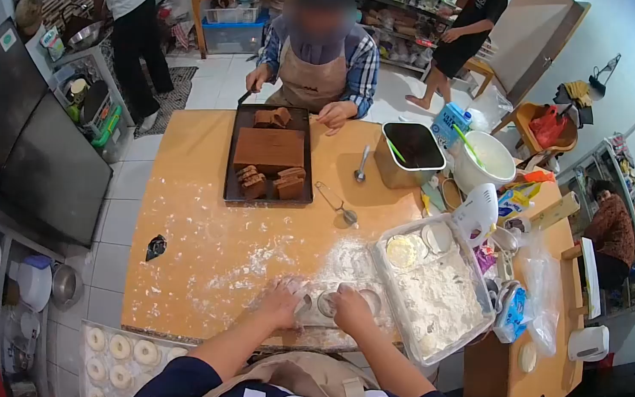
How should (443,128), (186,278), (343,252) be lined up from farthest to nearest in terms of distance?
1. (443,128)
2. (343,252)
3. (186,278)

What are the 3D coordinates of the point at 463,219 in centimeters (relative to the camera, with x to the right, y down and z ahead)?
(42.5, 5.1, 68.1)

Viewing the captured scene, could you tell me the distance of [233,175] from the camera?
27.06 inches

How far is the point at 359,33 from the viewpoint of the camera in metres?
0.73

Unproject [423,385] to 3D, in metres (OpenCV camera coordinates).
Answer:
(0.192, 0.317, 0.343)

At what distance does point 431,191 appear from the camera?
791 mm

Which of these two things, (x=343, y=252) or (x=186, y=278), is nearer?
(x=186, y=278)

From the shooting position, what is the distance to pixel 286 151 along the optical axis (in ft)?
2.34

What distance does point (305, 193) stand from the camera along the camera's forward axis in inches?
27.36

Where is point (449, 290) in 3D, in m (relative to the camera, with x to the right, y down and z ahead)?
(0.372, 0.247, 0.635)

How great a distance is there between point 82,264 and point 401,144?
1.76 m

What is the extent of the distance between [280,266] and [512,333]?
2.434 feet

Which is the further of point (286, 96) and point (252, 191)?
point (286, 96)

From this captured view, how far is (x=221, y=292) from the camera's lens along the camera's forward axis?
569 millimetres

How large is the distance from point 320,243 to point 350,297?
0.658 feet

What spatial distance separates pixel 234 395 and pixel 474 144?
38.99 inches

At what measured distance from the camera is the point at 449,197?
31.58 inches

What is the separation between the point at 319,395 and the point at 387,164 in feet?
2.30

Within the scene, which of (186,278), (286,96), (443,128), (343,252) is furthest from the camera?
(286,96)

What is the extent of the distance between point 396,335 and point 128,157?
181.9 cm

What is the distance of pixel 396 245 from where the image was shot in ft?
2.19

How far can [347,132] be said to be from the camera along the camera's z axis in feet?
2.82
